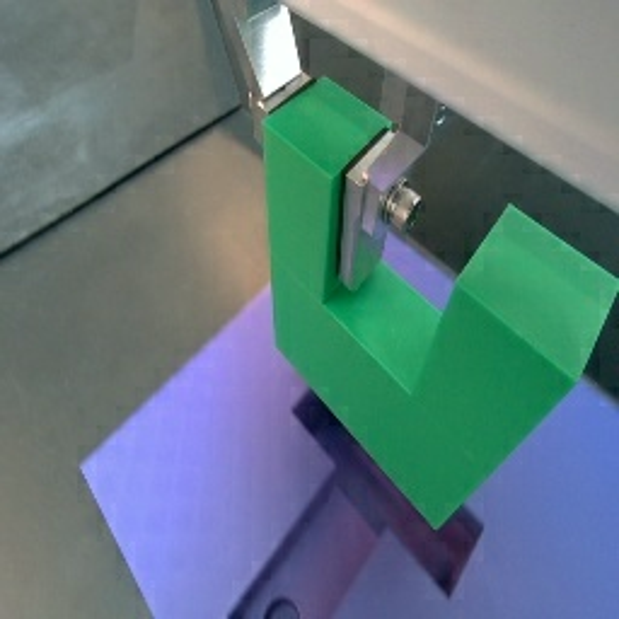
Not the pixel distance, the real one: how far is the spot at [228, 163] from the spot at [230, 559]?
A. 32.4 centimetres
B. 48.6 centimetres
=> A.
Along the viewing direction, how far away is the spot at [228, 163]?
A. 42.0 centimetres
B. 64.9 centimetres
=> A.
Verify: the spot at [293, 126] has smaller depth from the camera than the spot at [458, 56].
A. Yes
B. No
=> B.
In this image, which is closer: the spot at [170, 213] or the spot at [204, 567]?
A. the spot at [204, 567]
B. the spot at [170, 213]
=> A.
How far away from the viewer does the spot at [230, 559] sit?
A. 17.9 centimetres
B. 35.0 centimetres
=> A.
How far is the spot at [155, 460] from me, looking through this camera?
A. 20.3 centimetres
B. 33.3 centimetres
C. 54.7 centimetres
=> A.
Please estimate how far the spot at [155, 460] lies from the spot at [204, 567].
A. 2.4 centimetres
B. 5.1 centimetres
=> B.
